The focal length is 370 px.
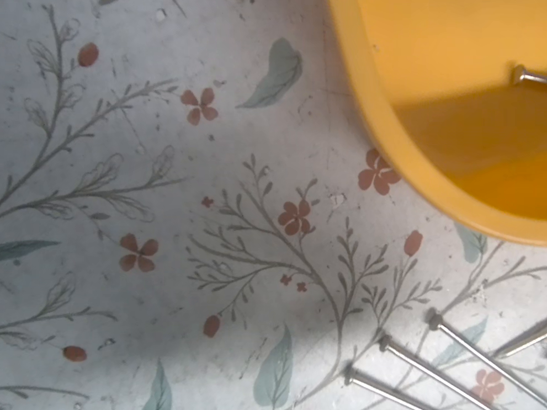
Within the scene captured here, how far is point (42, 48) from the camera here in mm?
149

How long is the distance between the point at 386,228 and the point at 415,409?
71 millimetres

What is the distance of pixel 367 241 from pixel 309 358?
0.160 feet

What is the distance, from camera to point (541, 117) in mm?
128

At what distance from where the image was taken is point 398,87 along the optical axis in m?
0.134

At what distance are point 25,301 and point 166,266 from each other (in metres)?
0.050

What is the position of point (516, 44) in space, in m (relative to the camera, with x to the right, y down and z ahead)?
(0.091, -0.056, 0.128)

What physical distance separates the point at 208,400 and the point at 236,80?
113 millimetres

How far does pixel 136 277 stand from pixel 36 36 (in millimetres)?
81

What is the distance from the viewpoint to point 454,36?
13.1cm

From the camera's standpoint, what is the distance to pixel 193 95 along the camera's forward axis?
0.144 m

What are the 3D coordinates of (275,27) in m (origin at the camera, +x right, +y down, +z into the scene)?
(0.003, -0.058, 0.140)

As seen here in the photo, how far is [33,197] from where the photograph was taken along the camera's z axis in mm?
151

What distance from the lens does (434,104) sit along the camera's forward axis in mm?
133

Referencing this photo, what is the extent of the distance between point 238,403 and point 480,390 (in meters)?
0.099

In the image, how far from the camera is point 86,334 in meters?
0.151

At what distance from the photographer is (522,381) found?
0.430 feet

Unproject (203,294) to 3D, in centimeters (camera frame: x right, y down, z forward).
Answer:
(-2.4, 3.2, 14.6)
